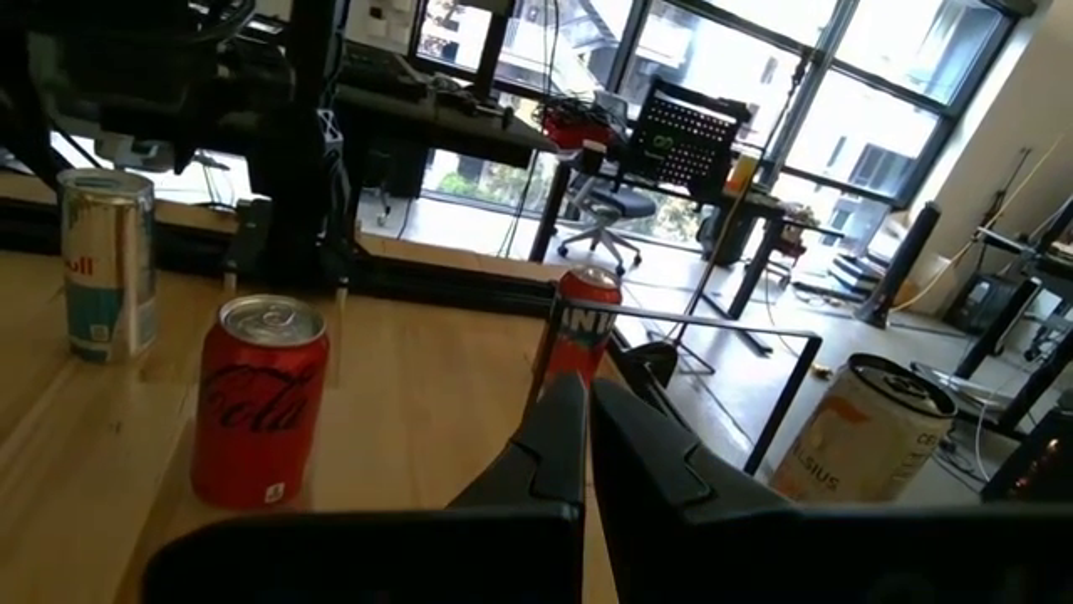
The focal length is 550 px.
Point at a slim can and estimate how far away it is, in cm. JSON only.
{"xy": [106, 195], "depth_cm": 35.8}
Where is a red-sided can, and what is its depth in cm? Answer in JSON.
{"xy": [265, 341], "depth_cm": 28.7}
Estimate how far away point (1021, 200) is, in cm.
452.2
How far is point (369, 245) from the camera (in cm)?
74.3
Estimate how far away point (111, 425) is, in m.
0.358
